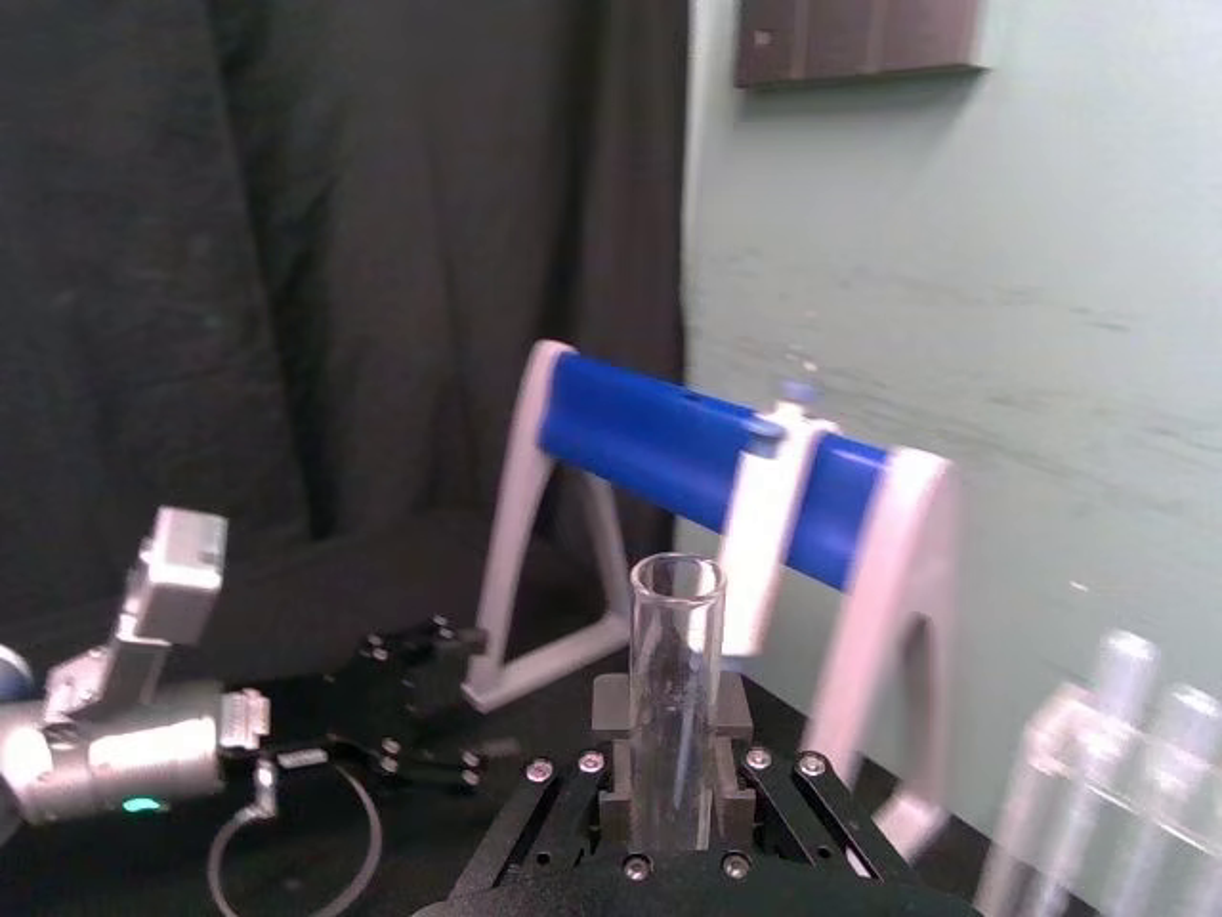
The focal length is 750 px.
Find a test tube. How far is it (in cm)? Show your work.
Position in the image: (676, 587)
Endpoints: (631, 703), (715, 703)
Size in the image = 715 - 631 = 84 px
True size ≈ 1.5 cm
Depth = focal length × true size / size in the image = 750 × 1.5 / 84 = 13.4 cm
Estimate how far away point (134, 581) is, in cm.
30.4
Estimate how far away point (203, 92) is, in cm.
61.8
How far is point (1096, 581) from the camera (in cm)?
67.3
